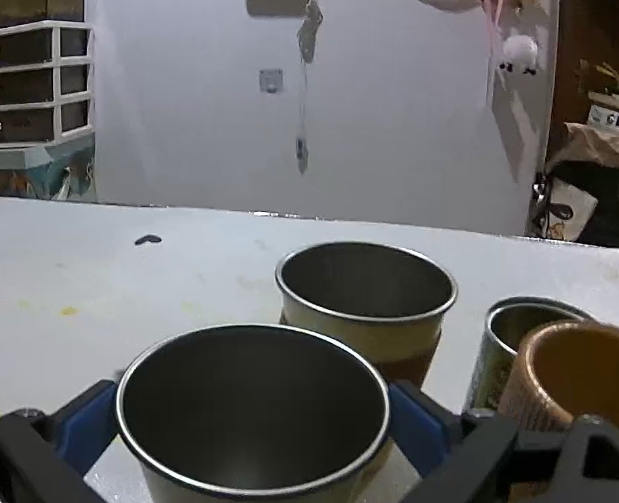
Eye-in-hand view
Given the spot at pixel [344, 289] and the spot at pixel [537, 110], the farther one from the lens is the spot at pixel [537, 110].
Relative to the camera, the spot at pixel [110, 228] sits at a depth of 54 centimeters.
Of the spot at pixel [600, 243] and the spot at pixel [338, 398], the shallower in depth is the spot at pixel [338, 398].
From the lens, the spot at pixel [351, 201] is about 119 centimeters away.
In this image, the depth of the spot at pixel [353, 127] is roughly 113 centimeters.
